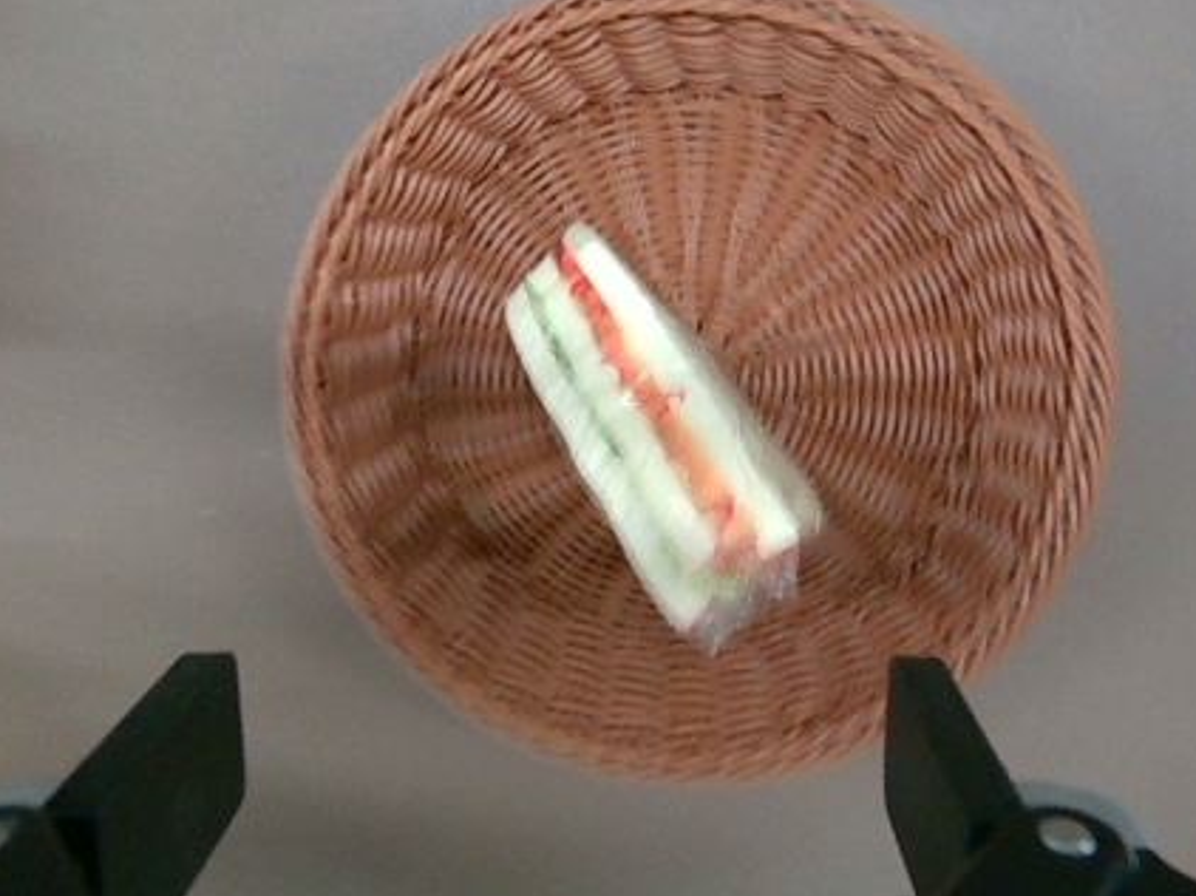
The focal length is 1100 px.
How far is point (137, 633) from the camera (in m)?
0.462
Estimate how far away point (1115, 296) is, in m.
0.434
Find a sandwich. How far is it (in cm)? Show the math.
Position in the image: (653, 426)
Edge pixels: (585, 482), (722, 377)
Apparent size = √((722 − 585)² + (482 − 377)²) = 173 px
Physical size ≈ 5.7 cm
Distance from the camera = focal length × physical size / apparent size = 1100 × 5.7 / 173 = 36.2 cm
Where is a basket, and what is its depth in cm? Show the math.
Position in the image: (931, 191)
Edge pixels: (287, 374), (1112, 374)
Apparent size = 1112 − 287 = 825 px
Physical size ≈ 29.1 cm
Distance from the camera = focal length × physical size / apparent size = 1100 × 29.1 / 825 = 38.8 cm
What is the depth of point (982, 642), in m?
0.397
